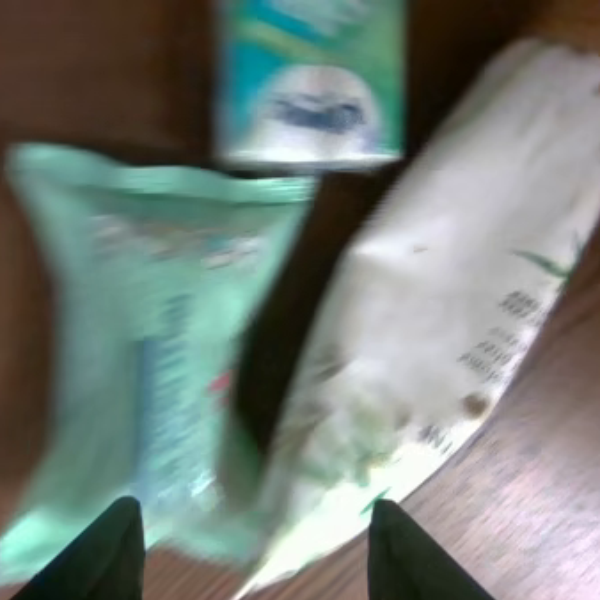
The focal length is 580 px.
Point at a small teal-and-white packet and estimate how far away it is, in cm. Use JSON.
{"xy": [311, 80], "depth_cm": 17.4}
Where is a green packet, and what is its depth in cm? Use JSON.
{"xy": [155, 357], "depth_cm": 16.6}
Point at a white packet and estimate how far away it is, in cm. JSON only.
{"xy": [471, 302], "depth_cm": 17.8}
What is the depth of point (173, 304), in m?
0.168
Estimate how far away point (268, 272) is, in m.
0.183
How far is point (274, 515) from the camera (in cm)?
16.2
